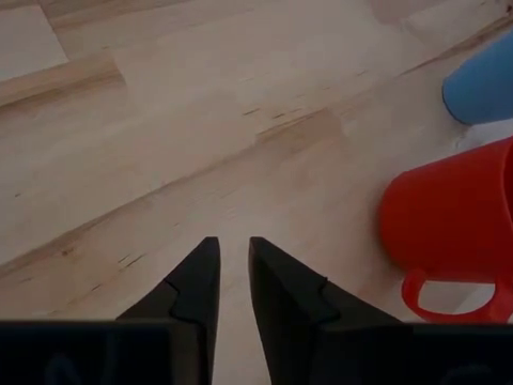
Nudging the red cup at (463,208) so it sits nearer the image's vertical centre line means moving it which way, right or left? Left.
Gust hitting the light blue cup at (494,89) on its outward-facing side: would it move left or right in the photo? Left.
Suppose the light blue cup at (494,89) moved straight down the image without any sideways drift. Would it end up in the right half of the frame? Yes.
To measure how far the handle at (494,313) is from the gripper, holding the tape's zero end at the handle at (494,313), which way would the tape run as seen from the camera, left or right? Left.
